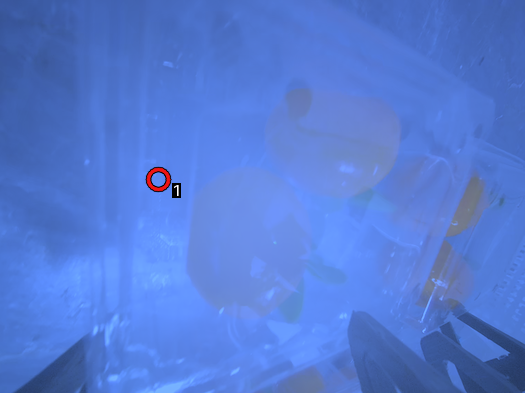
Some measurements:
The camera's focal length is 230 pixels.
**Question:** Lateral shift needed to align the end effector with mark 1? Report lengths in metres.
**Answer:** About 0.040 m to the left, I think.

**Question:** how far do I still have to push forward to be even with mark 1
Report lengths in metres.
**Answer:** Approximately 0.048 m.

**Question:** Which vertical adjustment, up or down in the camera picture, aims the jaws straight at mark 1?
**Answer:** Up in the wrist-cam view.

